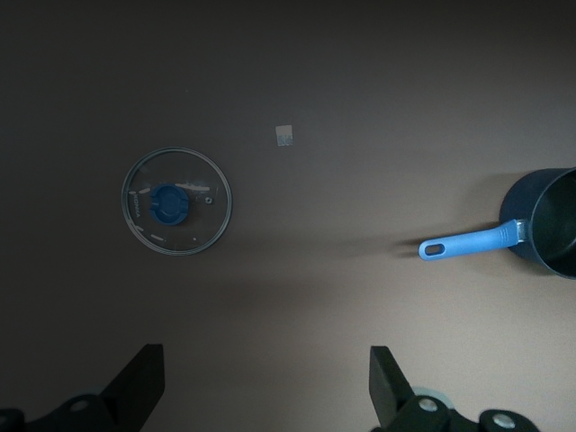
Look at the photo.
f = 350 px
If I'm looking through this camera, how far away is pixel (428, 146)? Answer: Approx. 0.563 metres
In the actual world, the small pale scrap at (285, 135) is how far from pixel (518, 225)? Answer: Approx. 0.372 metres
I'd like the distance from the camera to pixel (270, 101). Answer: Approx. 0.545 metres
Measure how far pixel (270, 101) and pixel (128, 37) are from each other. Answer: Approx. 0.234 metres
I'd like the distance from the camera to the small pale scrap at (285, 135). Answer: Approx. 0.552 metres
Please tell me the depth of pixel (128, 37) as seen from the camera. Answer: Approx. 0.525 metres
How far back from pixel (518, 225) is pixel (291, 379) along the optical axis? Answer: Approx. 0.099 metres
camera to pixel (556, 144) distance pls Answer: Approx. 0.570 metres
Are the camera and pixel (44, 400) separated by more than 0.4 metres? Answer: Yes
